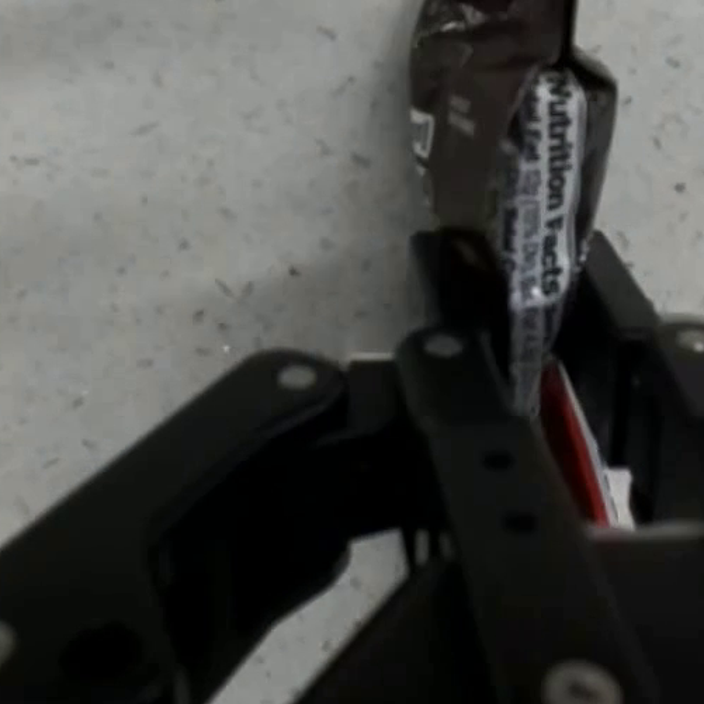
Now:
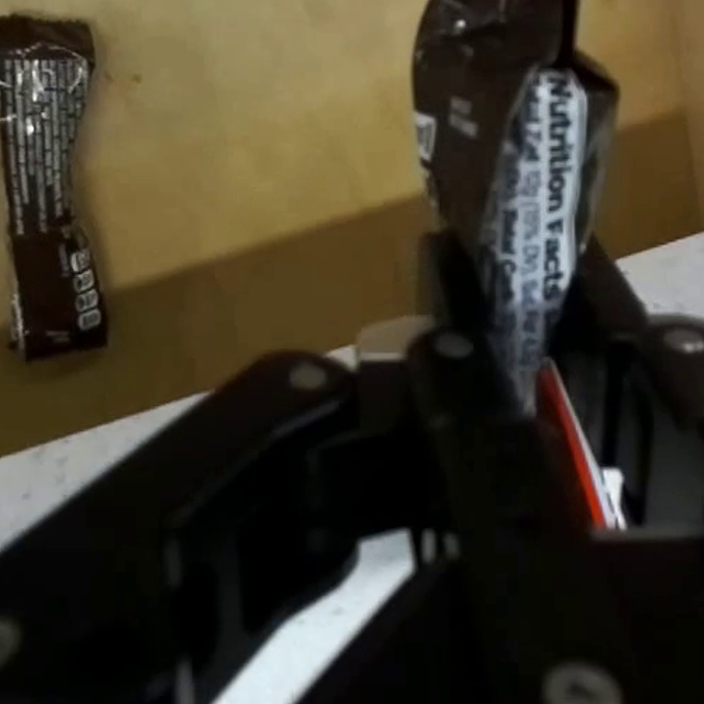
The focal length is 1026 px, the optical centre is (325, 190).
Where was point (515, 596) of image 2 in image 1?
on the gripper
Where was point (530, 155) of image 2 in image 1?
moved
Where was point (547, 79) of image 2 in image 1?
moved
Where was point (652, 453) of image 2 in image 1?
on the gripper
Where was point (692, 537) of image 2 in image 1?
on the gripper
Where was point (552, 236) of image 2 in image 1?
moved
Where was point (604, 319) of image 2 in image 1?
on the gripper
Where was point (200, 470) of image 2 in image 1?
on the gripper
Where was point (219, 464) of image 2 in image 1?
on the gripper
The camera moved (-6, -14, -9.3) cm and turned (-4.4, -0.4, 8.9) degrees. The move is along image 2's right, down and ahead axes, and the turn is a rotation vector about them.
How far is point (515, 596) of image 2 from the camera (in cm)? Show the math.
Match in image 1: it moves with the camera, so can't triangulate
Depth by eye ≈ 7.8 cm
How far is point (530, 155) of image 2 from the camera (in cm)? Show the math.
Match in image 1: it moved, so can't triangulate
Depth by eye ≈ 13.5 cm
